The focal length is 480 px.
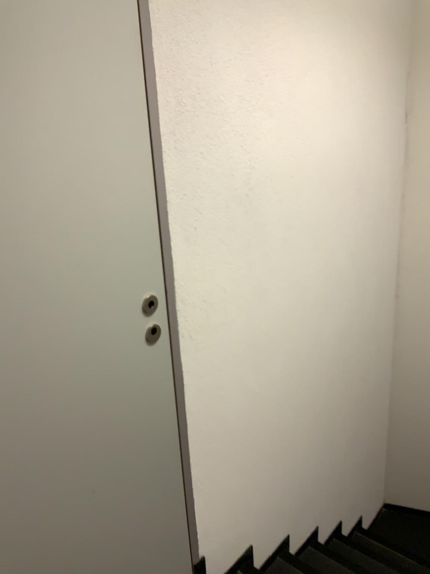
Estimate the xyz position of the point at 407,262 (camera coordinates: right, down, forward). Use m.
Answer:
(1.04, -0.10, 2.58)

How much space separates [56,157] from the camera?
101 centimetres

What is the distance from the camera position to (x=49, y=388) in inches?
42.8

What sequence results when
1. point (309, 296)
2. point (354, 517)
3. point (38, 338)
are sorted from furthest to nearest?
point (354, 517), point (309, 296), point (38, 338)

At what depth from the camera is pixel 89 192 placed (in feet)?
3.57

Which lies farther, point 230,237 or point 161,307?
point 230,237

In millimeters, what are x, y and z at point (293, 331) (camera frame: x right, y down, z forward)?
(310, 199, 1877)

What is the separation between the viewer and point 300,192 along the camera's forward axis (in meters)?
1.75

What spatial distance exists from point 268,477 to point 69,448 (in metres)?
1.02

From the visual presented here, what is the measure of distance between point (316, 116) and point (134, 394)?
1.17m

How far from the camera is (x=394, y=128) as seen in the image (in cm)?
233

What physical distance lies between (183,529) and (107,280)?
35.6 inches

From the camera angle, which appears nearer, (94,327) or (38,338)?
(38,338)

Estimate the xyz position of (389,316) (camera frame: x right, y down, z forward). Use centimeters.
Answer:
(99, 20, 270)

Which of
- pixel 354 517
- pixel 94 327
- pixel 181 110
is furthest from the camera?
pixel 354 517

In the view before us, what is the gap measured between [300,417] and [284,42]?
1.43 m

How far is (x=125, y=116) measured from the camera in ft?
3.72

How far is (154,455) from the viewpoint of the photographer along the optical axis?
1.39 m

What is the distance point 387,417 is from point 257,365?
1.60 meters

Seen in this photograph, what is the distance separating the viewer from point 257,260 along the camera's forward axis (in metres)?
1.62

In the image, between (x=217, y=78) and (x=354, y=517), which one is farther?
(x=354, y=517)

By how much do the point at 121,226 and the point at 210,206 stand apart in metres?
0.33

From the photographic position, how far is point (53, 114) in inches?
39.0
